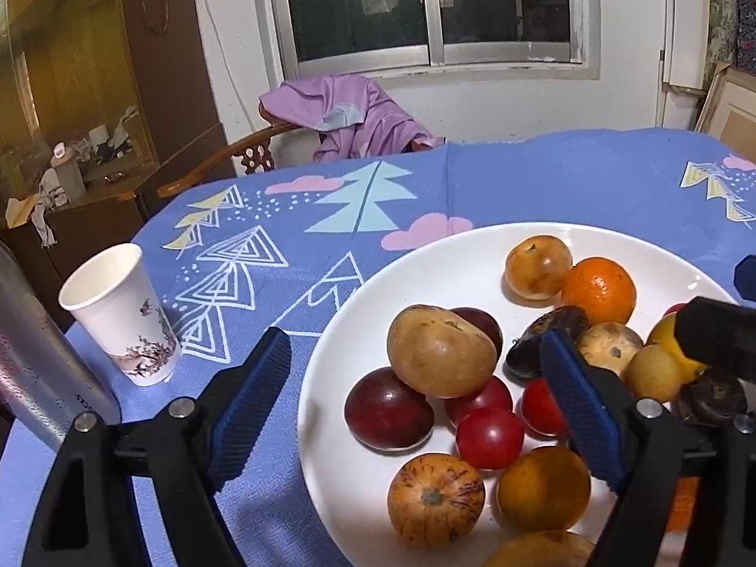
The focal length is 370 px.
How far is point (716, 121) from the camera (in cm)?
100.7
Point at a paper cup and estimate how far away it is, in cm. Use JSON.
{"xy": [122, 315], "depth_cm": 17.2}
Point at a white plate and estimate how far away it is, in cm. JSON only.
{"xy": [361, 491], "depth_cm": 13.3}
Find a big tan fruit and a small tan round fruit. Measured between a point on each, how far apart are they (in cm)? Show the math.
Big tan fruit: at (442, 350), depth ~ 13.6 cm
Small tan round fruit: at (654, 373), depth ~ 12.5 cm
Gap in the image plane ~ 9.2 cm
Depth gap = 13.6 - 12.5 = 1.1 cm
Total distance = sqrt(gap in the image plane**2 + depth gap**2) = sqrt(9.2**2 + 1.1**2) = 9.3 cm
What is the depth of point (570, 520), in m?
0.10
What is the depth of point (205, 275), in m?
0.30
